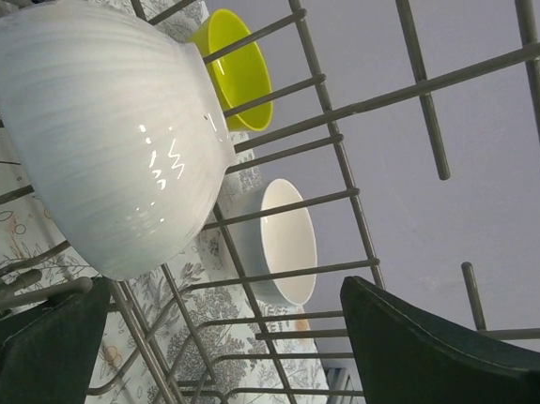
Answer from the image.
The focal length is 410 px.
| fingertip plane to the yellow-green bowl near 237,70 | 32 cm |
